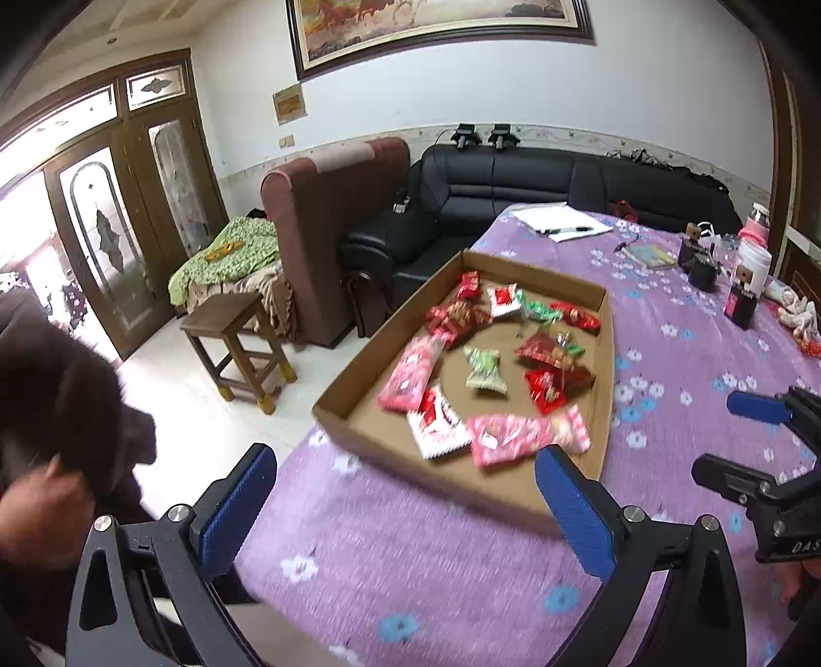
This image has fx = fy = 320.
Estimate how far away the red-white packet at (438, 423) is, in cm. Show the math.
Real span ≈ 3.8 cm
Opposite edges: (414, 440), (455, 413)
Apparent span = sqrt((455 - 414)^2 + (440 - 413)^2) = 49 px
Distance = focal length * real span / apparent span = 320 * 3.8 / 49 = 24.8 cm
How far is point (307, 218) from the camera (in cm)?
115.4
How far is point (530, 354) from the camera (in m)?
0.274
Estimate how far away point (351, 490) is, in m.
0.213
